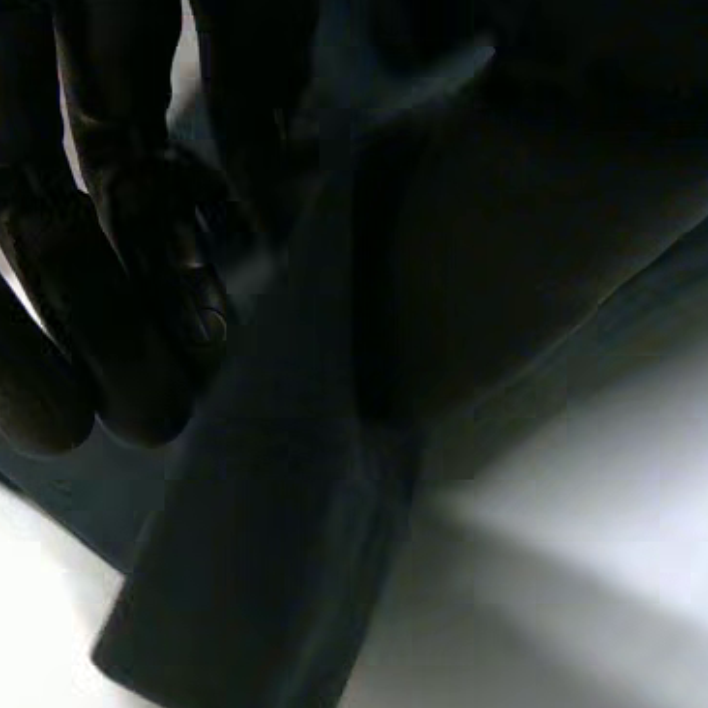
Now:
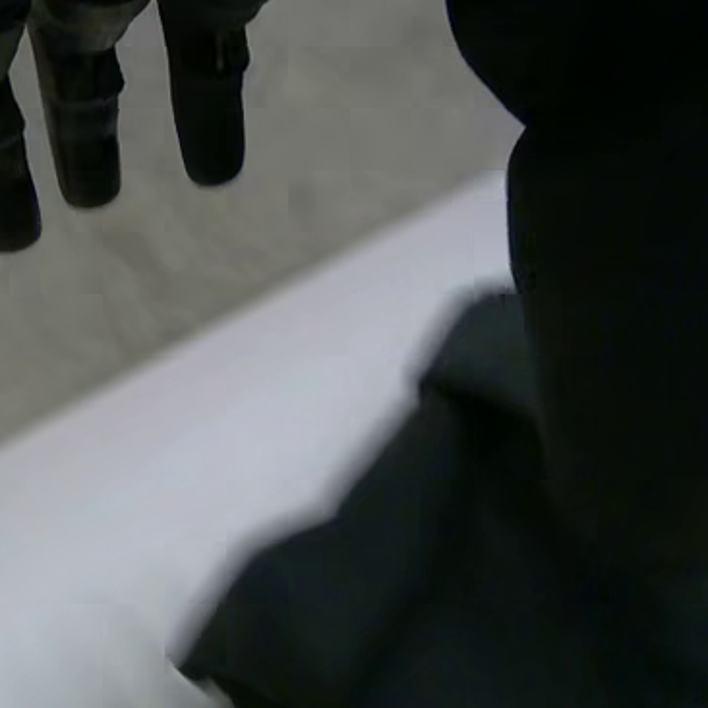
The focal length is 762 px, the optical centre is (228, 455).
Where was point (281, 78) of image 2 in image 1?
out of view
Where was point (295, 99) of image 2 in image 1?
out of view
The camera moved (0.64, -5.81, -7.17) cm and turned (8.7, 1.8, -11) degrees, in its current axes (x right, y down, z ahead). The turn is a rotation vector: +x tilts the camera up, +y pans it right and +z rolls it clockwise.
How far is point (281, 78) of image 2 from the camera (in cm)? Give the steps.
Match in image 1: out of view, so can't triangulate
Estimated depth ≈ 69.2 cm
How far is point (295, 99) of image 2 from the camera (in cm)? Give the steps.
Match in image 1: out of view, so can't triangulate
Estimated depth ≈ 70.4 cm
